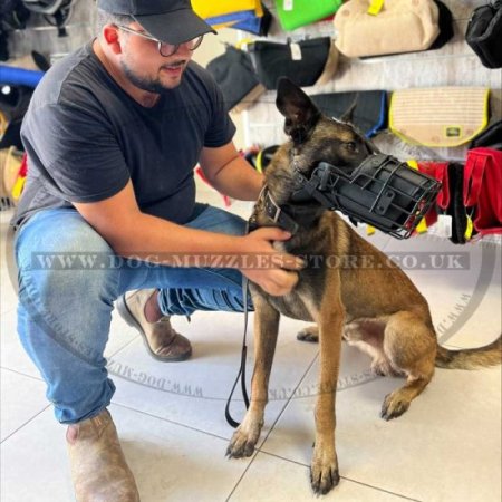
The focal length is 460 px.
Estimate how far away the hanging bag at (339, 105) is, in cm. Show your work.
Edge pixels: (310, 97), (387, 94)
Real size ≈ 37.7 cm
Size in pixels = sqrt((387 - 310)^2 + (97 - 94)^2) = 77 px
Distance from the camera = focal length * real size / size in pixels = 460 * 37.7 / 77 = 225.2 cm
